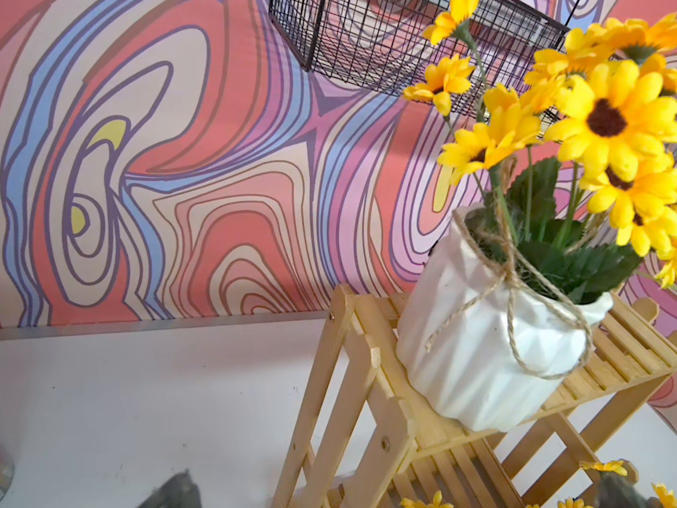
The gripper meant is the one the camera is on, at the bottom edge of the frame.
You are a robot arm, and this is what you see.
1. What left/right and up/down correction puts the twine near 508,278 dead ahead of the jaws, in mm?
49 millimetres right, 11 millimetres up
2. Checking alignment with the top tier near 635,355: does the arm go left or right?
Right
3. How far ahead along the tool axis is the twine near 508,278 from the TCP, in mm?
83 millimetres
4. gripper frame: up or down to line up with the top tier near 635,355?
Down
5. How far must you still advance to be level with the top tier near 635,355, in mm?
191 millimetres
